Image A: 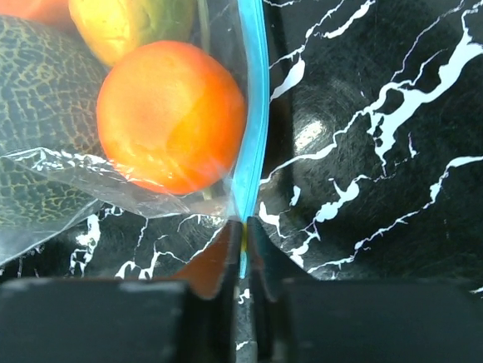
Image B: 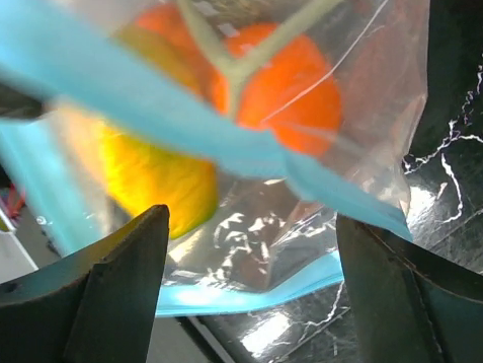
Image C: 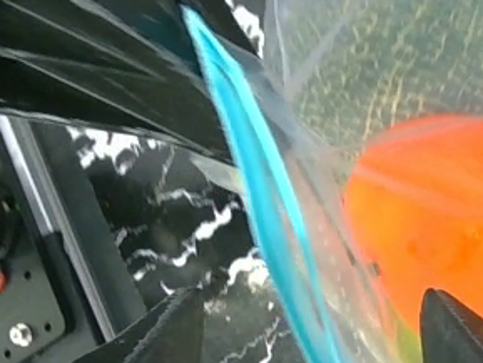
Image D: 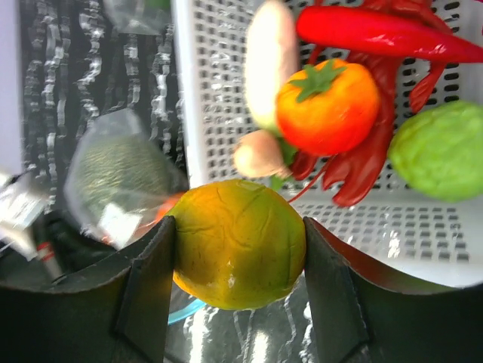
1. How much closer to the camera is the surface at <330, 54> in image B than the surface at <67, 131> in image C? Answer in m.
0.258
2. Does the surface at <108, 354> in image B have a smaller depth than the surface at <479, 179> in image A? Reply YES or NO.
YES
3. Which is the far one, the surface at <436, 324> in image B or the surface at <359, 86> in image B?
surface at <359, 86> in image B
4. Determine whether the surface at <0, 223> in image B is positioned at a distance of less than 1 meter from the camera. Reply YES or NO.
YES
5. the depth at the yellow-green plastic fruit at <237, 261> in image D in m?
0.119
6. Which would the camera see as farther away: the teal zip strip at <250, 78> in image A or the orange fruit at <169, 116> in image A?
teal zip strip
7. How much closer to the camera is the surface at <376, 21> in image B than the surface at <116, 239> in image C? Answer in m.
0.234
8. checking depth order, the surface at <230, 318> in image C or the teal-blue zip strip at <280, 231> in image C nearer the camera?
teal-blue zip strip at <280, 231> in image C
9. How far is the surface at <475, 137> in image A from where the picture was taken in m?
0.141
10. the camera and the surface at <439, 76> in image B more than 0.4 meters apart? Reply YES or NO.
NO
